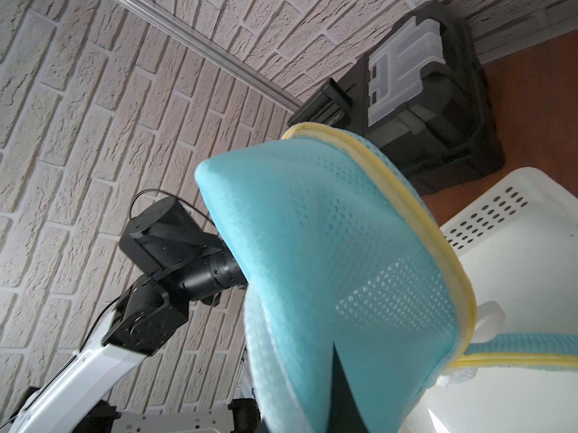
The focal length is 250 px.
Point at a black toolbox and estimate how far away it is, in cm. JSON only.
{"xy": [409, 99], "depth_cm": 29.5}
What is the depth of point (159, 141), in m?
0.658
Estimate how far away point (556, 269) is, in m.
0.278
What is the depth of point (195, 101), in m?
0.700
